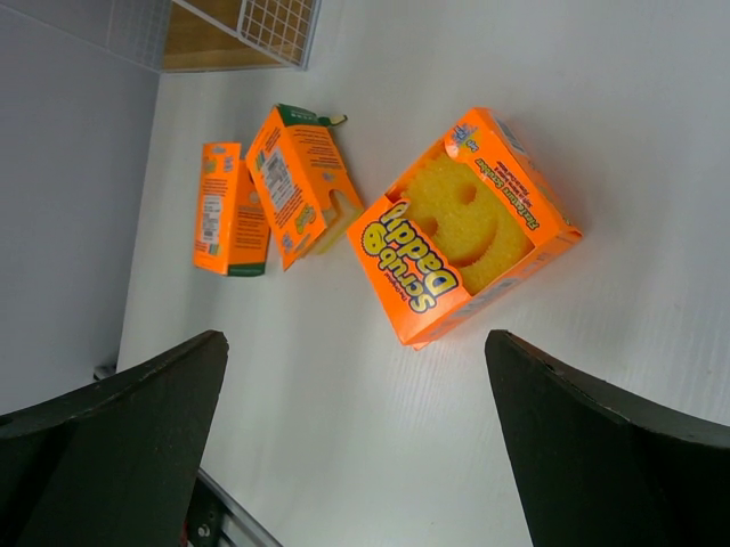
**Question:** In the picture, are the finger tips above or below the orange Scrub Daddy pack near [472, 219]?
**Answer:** Below.

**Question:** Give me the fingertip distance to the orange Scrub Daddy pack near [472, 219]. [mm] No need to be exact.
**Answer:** About 167 millimetres.

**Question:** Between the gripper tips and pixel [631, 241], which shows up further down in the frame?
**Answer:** The gripper tips.

